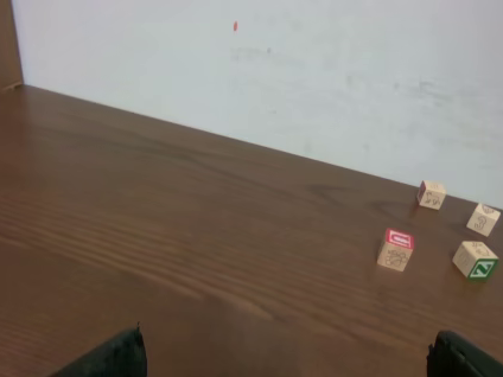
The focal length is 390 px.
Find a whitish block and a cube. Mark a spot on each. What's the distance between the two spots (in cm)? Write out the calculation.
Whitish block: at (484, 217), depth ≈ 51.5 cm
Cube: at (473, 260), depth ≈ 41.8 cm
Difference across the image ≈ 7.6 cm
Depth difference = 51.5 - 41.8 = 9.7 cm
Total distance = sqrt(difference across the image^2 + depth difference^2) = sqrt(7.6^2 + 9.7^2) = 12.3 cm
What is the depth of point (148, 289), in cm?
32.2
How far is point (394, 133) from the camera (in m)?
0.575
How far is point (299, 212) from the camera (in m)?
0.474
